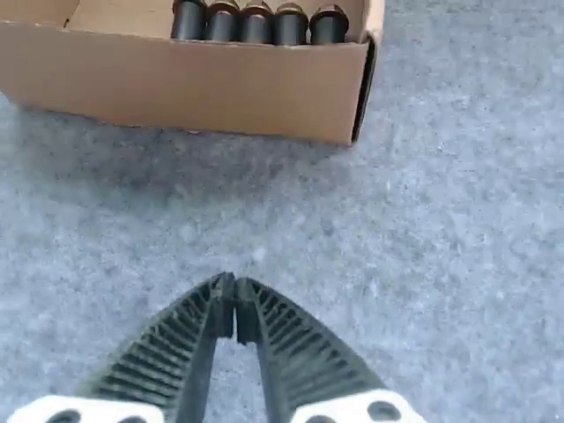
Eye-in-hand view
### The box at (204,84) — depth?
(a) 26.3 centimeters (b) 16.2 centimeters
(b)

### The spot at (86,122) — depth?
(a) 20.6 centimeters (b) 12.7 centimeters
(a)

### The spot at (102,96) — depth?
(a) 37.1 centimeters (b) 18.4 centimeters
(b)

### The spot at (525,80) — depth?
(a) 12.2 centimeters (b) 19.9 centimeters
(b)

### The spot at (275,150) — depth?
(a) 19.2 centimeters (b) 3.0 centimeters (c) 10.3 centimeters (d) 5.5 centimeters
(a)

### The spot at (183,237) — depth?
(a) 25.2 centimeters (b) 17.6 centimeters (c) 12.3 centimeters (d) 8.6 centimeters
(b)

